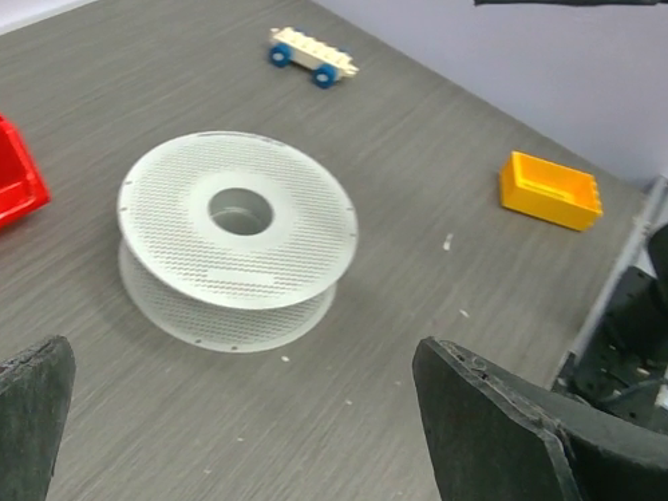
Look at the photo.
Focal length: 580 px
Question: Does the white perforated spool at pixel (265, 269) have a width larger than 11 cm? True or false?
Answer: True.

Question: If I drew a straight line from the yellow bin at pixel (549, 192) to the white perforated spool at pixel (265, 269), how long would it be?
Answer: 37.5 cm.

Question: How far back from the lens is the white perforated spool at pixel (265, 269)?
Answer: 44.9 cm.

